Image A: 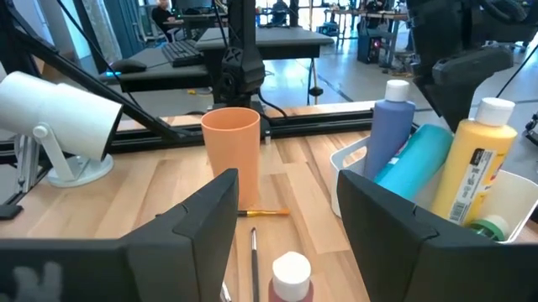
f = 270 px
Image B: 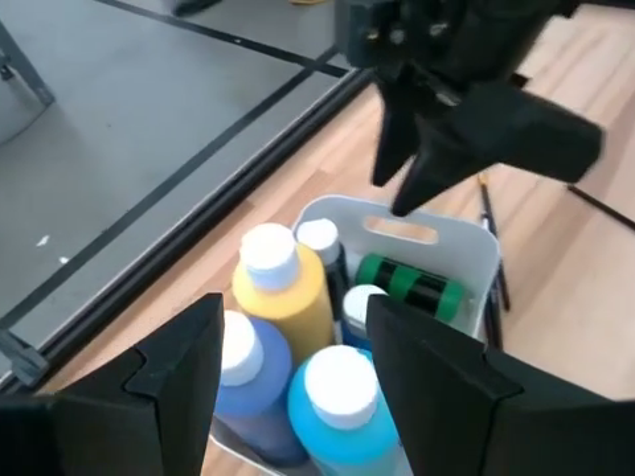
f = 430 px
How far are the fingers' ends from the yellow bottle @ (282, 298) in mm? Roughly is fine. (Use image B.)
Around 105 millimetres, I'd say.
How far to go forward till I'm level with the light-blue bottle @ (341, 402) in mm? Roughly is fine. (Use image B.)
The light-blue bottle @ (341, 402) is 38 millimetres ahead.
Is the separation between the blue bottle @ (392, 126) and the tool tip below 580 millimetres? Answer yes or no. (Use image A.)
yes
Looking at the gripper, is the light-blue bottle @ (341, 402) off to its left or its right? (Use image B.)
The answer is right.
